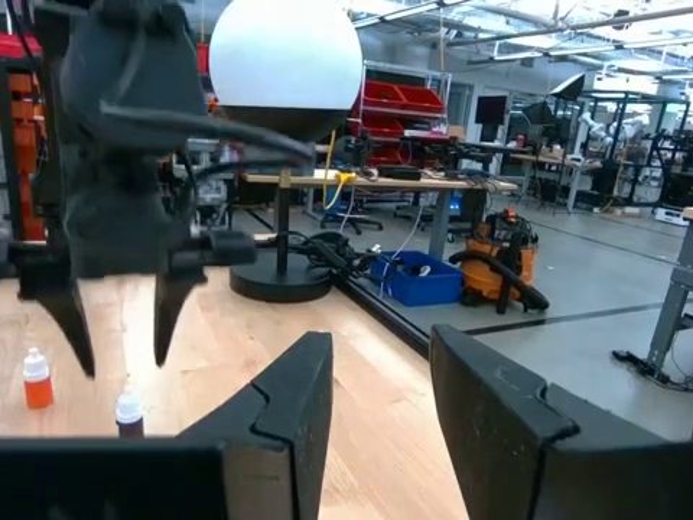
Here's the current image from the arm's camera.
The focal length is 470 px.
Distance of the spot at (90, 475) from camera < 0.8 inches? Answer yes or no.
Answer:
no
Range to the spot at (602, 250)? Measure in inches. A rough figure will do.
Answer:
181
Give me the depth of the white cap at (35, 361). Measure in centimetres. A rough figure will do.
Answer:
37
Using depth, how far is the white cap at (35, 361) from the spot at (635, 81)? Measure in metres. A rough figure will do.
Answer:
6.46
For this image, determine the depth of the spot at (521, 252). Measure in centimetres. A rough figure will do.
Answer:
285
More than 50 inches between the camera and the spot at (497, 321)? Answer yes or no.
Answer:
yes
